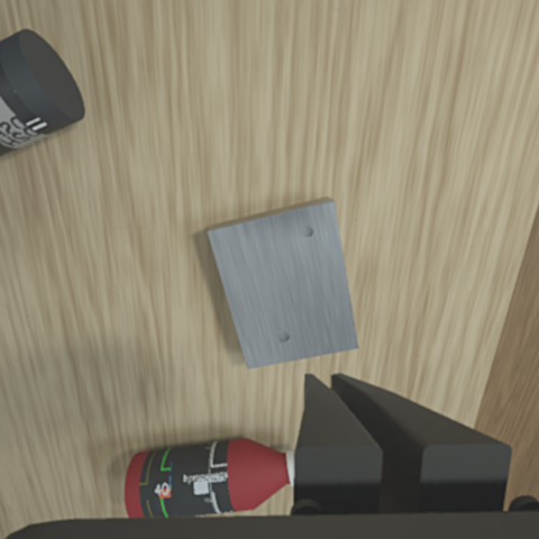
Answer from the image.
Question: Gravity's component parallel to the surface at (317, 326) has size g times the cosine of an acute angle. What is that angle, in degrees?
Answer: ~90 degrees

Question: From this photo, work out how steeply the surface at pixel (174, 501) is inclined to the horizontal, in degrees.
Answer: ~18 degrees

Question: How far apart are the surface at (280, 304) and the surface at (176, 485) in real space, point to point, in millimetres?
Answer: ~192 millimetres

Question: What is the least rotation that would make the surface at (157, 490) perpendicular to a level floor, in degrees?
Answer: ~51 degrees

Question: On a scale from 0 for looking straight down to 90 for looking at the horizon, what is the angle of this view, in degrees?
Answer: ~19 degrees

